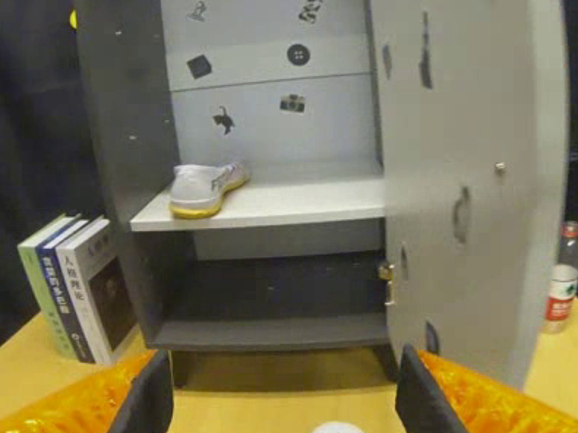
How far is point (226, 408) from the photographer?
0.451 m

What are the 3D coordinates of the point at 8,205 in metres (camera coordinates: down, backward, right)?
(-0.011, -0.792, -0.526)

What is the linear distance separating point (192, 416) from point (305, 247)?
0.929 feet

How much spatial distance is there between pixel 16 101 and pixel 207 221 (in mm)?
546

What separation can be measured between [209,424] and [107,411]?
365mm

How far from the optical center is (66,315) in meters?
0.498

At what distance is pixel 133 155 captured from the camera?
18.34 inches

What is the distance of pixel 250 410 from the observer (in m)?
0.446

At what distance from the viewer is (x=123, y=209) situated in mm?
442

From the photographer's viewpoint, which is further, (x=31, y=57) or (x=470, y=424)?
(x=31, y=57)

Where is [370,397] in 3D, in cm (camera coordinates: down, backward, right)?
(21.0, -44.7, 8.1)

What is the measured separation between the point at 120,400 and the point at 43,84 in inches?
30.24

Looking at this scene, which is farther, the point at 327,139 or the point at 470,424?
the point at 327,139

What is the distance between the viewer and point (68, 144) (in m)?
0.743

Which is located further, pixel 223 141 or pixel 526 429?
pixel 223 141

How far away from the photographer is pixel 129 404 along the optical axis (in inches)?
4.56

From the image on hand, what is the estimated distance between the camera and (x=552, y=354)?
1.509ft
